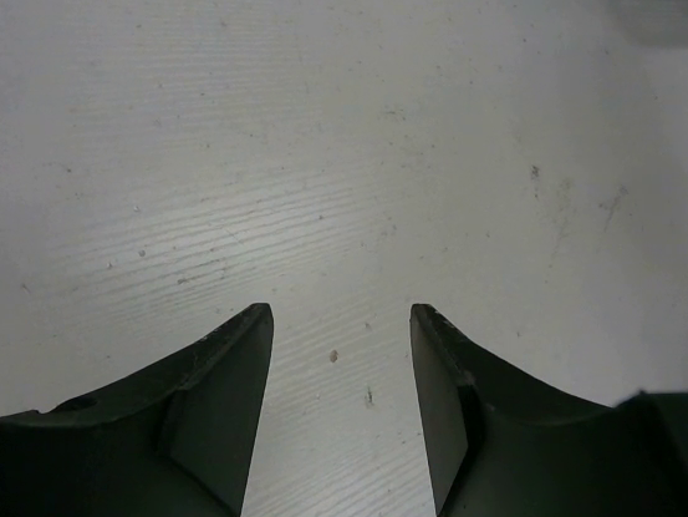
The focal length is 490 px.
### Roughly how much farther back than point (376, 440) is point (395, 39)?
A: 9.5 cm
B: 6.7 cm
B

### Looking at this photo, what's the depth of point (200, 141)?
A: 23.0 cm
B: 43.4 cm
A

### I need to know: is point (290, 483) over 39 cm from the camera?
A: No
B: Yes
A

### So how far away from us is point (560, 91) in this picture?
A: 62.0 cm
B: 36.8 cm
B

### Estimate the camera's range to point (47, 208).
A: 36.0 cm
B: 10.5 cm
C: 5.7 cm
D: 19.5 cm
D

